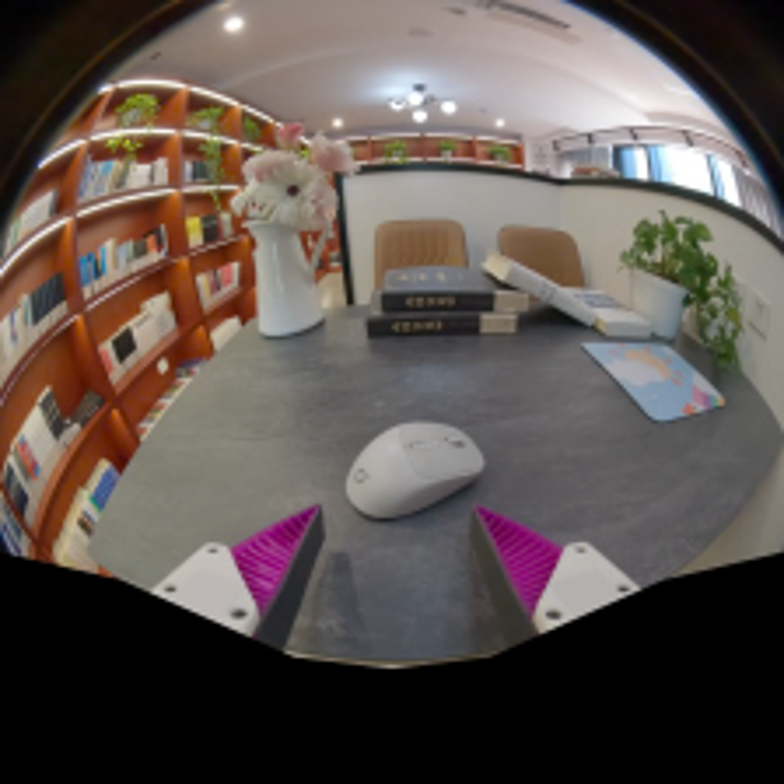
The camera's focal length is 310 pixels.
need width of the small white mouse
It's about 2.4 inches across.
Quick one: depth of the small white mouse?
About 8.0 inches from the camera.
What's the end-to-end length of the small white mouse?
Roughly 3.9 inches.
